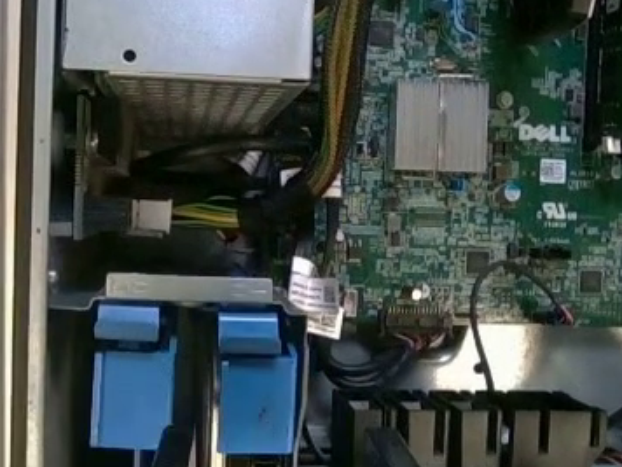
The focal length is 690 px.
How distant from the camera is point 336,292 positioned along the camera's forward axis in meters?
0.264

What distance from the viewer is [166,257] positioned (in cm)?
24.6

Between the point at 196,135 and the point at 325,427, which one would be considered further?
the point at 325,427

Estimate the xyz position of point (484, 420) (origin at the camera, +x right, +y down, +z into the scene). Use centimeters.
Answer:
(6.5, 7.0, 26.7)

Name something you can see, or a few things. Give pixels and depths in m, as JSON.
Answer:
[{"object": "disk", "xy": [252, 429], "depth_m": 0.186}, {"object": "green mobo", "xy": [511, 160], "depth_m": 0.345}]

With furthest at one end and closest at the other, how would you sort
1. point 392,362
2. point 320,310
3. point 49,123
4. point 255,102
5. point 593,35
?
point 593,35 → point 392,362 → point 320,310 → point 255,102 → point 49,123

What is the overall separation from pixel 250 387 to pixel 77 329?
0.162 ft

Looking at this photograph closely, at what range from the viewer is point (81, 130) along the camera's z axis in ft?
0.620

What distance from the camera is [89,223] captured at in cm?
19.0

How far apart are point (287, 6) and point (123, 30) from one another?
42 millimetres

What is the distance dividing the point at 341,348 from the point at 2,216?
17.9cm

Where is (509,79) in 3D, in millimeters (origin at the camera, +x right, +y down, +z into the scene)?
(95, -74, 344)

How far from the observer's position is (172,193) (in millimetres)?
245

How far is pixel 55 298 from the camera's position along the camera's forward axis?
0.169 meters

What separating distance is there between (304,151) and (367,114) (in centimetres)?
8.3

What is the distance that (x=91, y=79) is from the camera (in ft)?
0.587

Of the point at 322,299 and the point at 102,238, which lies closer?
the point at 102,238

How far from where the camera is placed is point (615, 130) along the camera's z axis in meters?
0.331
